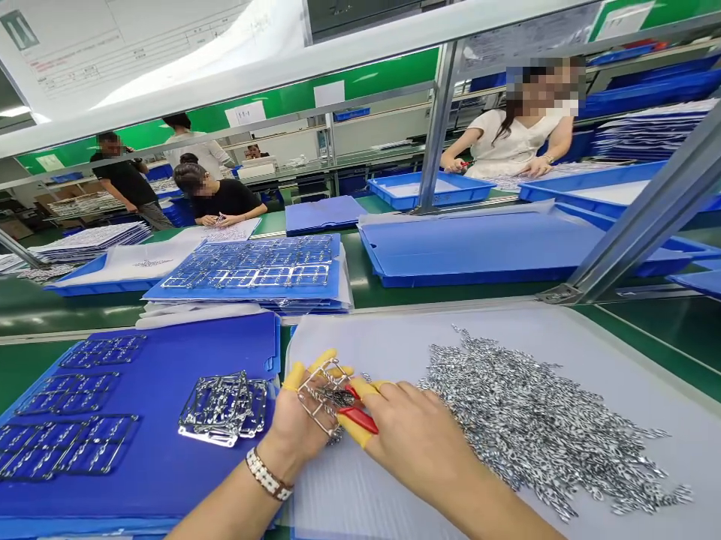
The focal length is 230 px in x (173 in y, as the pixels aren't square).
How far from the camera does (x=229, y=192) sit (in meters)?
1.18

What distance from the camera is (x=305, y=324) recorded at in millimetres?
452

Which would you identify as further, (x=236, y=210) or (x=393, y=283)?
(x=236, y=210)

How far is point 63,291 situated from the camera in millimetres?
547

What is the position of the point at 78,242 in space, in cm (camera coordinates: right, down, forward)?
(-157.8, -20.8, 88.3)

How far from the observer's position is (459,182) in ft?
4.32

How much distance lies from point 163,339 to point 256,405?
311mm

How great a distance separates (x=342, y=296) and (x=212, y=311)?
31.7 centimetres

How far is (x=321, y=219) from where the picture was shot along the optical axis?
1071 millimetres

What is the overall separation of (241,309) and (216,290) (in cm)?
8.7

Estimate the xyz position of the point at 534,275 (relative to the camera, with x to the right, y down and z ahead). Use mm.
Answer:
(357, 16, 685)

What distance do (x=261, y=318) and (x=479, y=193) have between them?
1118 mm

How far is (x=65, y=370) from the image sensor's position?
0.33m

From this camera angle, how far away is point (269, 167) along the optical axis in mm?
2785

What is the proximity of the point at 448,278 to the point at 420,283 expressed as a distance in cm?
5.9

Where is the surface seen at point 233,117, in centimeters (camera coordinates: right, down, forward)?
(-121.2, -204.7, 202.6)

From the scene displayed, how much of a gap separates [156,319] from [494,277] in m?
0.80

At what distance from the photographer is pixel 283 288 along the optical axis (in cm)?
49.0

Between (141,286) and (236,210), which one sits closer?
(141,286)

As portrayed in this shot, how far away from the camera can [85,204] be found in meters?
2.11
